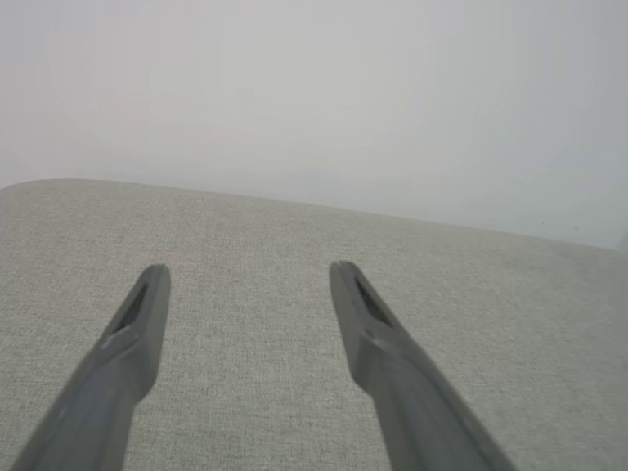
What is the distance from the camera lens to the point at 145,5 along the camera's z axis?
0.494 m

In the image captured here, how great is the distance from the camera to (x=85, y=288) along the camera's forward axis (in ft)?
0.949

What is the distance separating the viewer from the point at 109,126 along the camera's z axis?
0.580 meters

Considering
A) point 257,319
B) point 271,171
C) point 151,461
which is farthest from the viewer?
point 271,171

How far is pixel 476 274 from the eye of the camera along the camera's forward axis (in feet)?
1.345

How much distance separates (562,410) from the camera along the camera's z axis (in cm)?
28.9

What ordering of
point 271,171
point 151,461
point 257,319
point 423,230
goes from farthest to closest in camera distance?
point 271,171 → point 423,230 → point 257,319 → point 151,461

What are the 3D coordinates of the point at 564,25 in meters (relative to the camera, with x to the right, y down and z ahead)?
(0.357, -0.301, 0.601)

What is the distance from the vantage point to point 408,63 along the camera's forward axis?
594mm

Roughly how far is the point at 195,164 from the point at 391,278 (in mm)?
397

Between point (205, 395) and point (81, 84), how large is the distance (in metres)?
0.525

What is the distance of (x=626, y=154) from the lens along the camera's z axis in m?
0.738

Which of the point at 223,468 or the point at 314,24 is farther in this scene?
the point at 314,24

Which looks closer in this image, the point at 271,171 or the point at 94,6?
the point at 94,6

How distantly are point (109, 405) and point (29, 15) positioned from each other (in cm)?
63.9

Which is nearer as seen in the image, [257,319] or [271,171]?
[257,319]

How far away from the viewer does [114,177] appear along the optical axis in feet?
2.047

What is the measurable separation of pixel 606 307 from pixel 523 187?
376 mm

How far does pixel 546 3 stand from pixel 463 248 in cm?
39.6

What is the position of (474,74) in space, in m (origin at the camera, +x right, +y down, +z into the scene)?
(0.236, -0.241, 0.619)

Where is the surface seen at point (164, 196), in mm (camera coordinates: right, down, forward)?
(-172, -45, 441)

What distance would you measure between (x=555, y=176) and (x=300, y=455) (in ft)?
2.306

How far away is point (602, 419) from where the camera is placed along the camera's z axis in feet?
0.955
